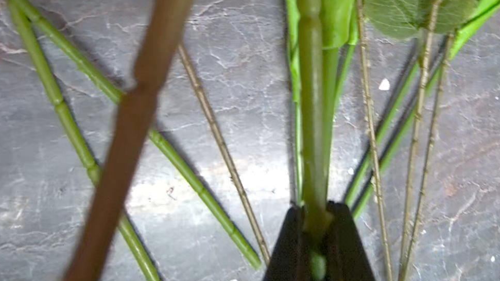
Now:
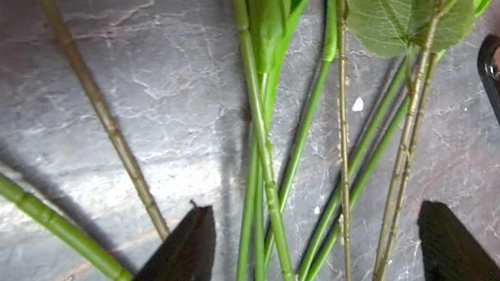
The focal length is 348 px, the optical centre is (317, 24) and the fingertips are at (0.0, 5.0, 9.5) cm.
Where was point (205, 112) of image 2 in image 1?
[259, 80]
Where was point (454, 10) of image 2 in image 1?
out of view
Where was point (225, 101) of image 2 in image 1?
[274, 73]
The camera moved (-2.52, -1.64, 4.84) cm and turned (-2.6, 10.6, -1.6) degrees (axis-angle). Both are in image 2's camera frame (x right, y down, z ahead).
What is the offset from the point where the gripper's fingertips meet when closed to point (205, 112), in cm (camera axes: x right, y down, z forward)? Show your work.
Same point in image 1: (259, 80)
Lens distortion: small
Without the rotation = (259, 80) rotated by (2.6, -10.6, 1.6) degrees = (189, 64)
Parallax in y = 64 - 112 = -48 px
Pixels from centre = 64 - 24 = 40 px
Depth = (focal length × move down - pixels from centre × move ahead) / parallax = (348 × (-1.64) - 40 × 4.84) / (-48) = (-570.72 - 193.6) / (-48) = -764.32 / (-48) = 15.9 cm
Right of the camera ≈ -5.1 cm
Down from the camera ≈ 3.8 cm
Offset = (right, down, depth) - fingertips = (-5.1, 3.8, 15.9) - (0.0, 5.0, 9.5) = (-5.1, -1.2, 6.4) cm
Between the fingers? no
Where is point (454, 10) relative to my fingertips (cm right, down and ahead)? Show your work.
Same point in image 1: out of view, so can't triangulate
Depth ≈ 18.2 cm
Right of the camera = (x - centre x) × depth / focal length = (454 - 317) × 18.2 / 348 = 7.2 cm
Down from the camera = (y - centre y) × depth / focal length = (10 - 24) × 18.2 / 348 = -0.7 cm
Offset = (right, down, depth) - fingertips = (7.2, -0.7, 18.2) - (0.0, 5.0, 9.5) = (7.2, -5.7, 8.7) cm
Between the fingers? no
